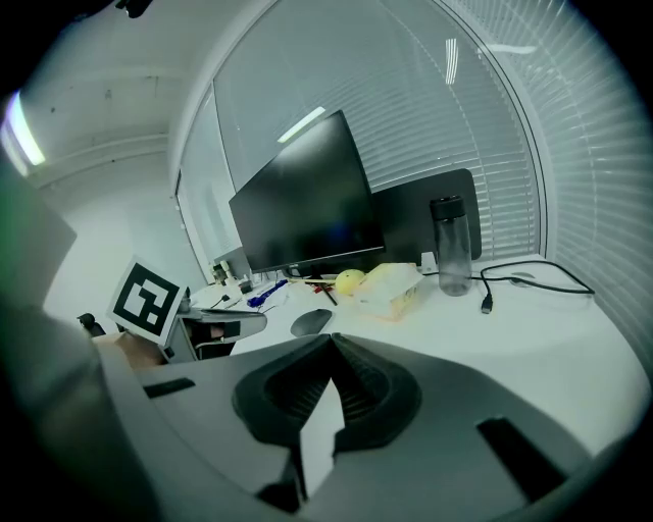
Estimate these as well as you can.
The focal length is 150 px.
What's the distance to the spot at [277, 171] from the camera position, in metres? It's 0.423 metres away.
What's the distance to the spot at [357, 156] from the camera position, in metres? It's 0.302 metres away.
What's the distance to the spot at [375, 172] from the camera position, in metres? It's 0.424 metres away.
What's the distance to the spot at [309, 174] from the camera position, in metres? It's 0.374 metres away.
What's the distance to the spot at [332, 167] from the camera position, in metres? It's 0.338 metres away.
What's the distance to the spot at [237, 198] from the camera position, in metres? It's 0.574 metres away.
